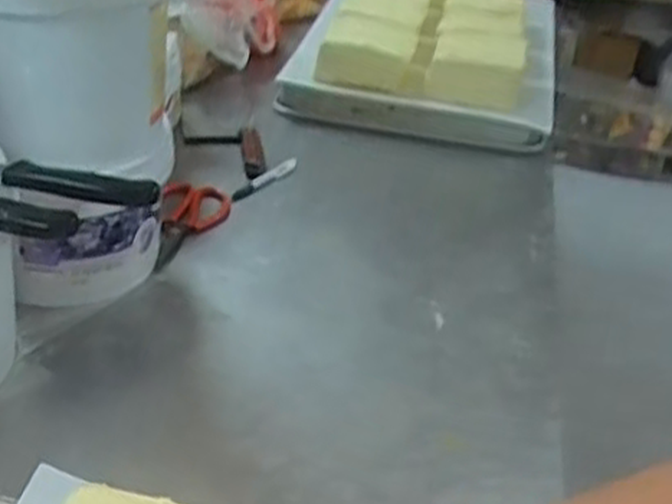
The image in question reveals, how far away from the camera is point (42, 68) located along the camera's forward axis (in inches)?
28.90

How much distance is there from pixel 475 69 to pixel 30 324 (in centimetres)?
65.2

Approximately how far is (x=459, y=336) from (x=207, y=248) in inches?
11.10

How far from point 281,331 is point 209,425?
14.4cm

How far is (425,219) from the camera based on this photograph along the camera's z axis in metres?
1.139

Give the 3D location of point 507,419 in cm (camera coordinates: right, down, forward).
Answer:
(15.4, 15.2, 80.9)

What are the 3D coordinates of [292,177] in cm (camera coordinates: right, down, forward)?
(-5.4, -9.1, 109.6)

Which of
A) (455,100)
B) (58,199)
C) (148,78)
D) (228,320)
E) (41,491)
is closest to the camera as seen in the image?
(41,491)

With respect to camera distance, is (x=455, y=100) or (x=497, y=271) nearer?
(x=497, y=271)

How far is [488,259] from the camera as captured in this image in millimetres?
1001

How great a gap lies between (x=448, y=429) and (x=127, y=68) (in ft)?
1.369

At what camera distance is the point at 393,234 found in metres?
1.029

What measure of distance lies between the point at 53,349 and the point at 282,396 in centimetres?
21.5

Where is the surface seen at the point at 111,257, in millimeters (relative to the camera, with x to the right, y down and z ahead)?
(-212, 4, 819)

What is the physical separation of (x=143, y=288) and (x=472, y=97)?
531mm

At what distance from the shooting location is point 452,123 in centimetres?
119.5

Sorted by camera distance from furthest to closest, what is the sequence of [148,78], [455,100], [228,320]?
[455,100], [228,320], [148,78]

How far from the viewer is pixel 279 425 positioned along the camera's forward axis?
2.460 ft

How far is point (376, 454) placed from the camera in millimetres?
738

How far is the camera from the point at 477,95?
1.171 metres

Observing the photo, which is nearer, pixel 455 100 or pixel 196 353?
pixel 196 353

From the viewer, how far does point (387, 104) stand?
1.175 m
